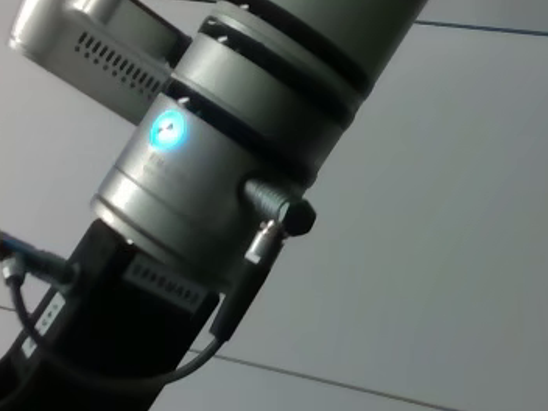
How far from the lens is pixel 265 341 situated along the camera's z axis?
577mm

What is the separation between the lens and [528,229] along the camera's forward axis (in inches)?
23.79

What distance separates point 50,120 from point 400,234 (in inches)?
11.90

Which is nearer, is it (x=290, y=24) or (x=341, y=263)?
(x=290, y=24)

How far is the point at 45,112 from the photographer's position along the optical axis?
0.759 m

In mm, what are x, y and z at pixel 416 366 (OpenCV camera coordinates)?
(83, 94, 549)

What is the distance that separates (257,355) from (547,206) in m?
0.213

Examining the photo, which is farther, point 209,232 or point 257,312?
point 257,312

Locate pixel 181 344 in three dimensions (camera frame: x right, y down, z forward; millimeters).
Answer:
(-28, 42, 286)

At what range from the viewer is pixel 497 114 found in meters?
0.681

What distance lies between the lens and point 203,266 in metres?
0.274

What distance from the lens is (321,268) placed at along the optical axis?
1.998 feet

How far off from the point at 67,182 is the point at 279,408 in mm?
256

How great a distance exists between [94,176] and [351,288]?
22.2cm

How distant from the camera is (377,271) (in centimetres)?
60.0

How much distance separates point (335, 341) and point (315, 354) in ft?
0.048

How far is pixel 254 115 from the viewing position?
26.9cm

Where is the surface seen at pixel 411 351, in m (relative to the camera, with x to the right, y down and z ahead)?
(0.081, 0.086, 0.556)

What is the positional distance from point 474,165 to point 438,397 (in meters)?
0.185

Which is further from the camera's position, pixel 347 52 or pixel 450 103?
pixel 450 103

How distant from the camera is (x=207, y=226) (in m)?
0.272
